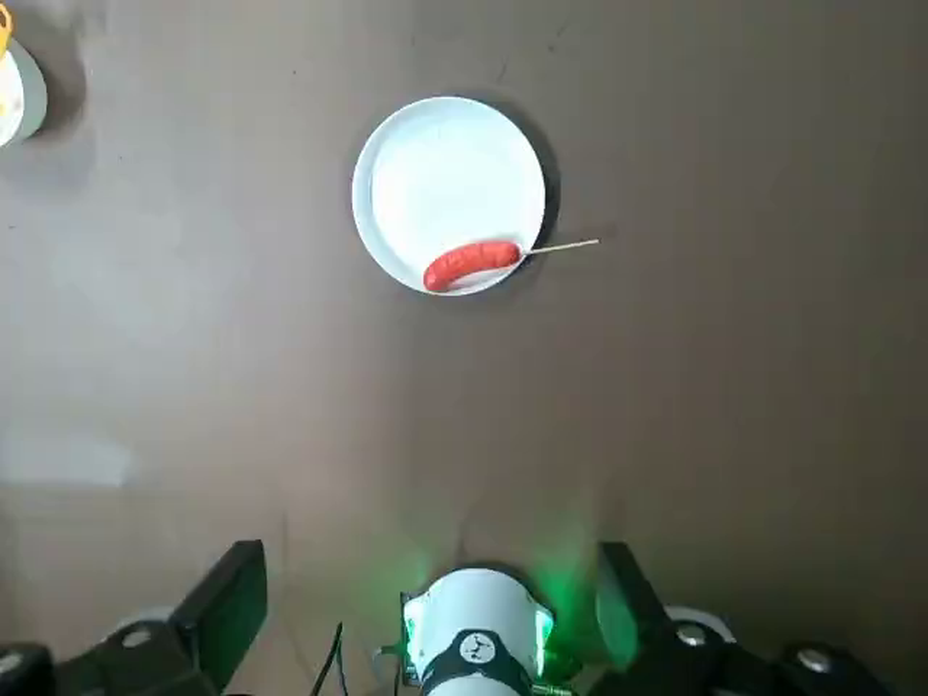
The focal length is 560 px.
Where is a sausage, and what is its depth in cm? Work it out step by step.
Location: (479, 257)
Edge pixels: (424, 279), (514, 244)
Apparent size = sqrt((514 - 424)^2 + (279 - 244)^2) = 97 px
Physical size: about 9.4 cm
Depth = focal length * physical size / apparent size = 560 * 9.4 / 97 = 54.3 cm
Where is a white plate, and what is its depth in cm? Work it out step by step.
Location: (450, 177)
Edge pixels: (356, 224), (533, 150)
Apparent size = sqrt((533 - 356)^2 + (224 - 150)^2) = 192 px
Physical size: about 18.3 cm
Depth = focal length * physical size / apparent size = 560 * 18.3 / 192 = 53.4 cm
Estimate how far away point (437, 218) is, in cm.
55.4
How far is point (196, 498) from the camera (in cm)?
67.8
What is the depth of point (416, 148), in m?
0.53
